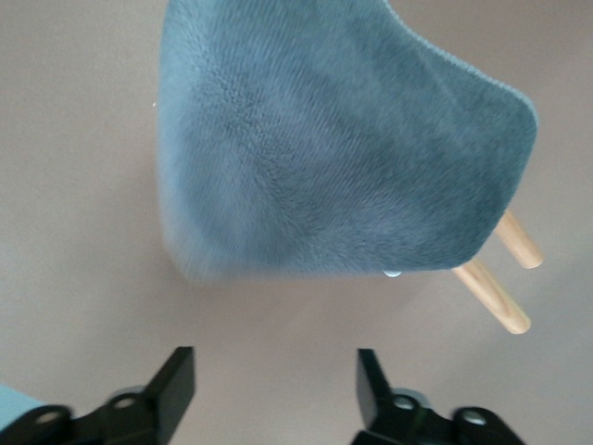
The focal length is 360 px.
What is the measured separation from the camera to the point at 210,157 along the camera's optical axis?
0.142 m

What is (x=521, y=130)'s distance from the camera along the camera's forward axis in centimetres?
14.6

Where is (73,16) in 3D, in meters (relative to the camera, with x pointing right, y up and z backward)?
(-0.138, 0.129, -0.218)

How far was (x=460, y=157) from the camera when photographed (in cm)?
14.7

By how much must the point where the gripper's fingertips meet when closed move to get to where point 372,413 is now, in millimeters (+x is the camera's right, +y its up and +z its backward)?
(34, 2, 49)

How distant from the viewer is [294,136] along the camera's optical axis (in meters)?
0.137

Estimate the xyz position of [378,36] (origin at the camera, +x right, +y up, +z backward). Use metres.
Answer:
(0.029, 0.070, -0.131)

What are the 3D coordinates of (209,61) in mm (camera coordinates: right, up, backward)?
(-32, 60, -129)

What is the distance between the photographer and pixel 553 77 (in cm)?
30.2

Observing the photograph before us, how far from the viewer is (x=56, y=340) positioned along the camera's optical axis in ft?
0.934

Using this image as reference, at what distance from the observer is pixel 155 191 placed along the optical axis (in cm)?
26.3

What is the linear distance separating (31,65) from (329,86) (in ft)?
0.674

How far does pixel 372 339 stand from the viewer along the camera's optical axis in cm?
35.6

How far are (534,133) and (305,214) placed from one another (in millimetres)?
100

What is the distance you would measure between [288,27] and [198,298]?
0.232 metres

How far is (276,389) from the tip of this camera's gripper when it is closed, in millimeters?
210

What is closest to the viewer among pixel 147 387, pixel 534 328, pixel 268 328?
pixel 147 387

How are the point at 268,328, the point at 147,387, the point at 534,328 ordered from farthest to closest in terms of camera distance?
the point at 534,328, the point at 268,328, the point at 147,387

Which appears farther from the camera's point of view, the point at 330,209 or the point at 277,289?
the point at 277,289

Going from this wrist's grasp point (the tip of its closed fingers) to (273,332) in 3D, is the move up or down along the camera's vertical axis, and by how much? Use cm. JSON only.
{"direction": "down", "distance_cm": 3.4}

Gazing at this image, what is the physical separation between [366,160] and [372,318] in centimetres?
23.9

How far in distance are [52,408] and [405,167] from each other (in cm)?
14.5

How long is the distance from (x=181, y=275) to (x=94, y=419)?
0.601 feet

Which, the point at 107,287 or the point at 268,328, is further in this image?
the point at 268,328

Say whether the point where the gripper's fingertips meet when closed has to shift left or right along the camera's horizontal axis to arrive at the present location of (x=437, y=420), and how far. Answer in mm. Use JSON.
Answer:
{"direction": "right", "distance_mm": 53}

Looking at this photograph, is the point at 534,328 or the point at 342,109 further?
the point at 534,328

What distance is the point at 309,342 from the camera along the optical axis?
339 mm
